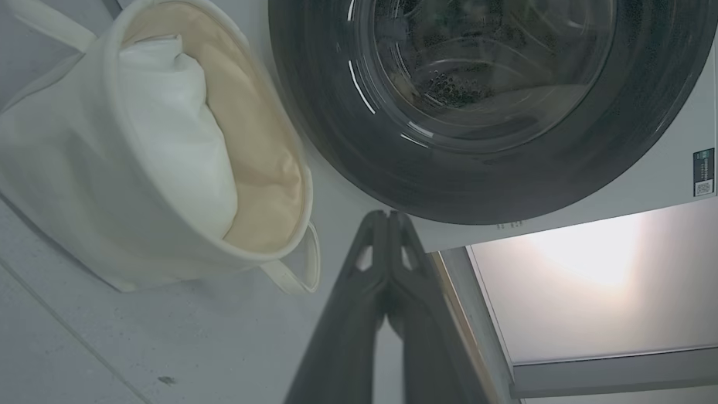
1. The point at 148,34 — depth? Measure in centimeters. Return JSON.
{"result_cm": 46.0}
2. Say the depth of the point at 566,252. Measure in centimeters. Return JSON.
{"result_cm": 165.6}
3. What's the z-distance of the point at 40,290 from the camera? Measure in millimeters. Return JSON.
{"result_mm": 431}
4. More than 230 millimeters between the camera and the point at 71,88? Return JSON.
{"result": true}
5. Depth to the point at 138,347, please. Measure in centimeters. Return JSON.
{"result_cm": 51.2}
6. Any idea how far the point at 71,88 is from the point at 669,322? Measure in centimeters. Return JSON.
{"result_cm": 224.3}
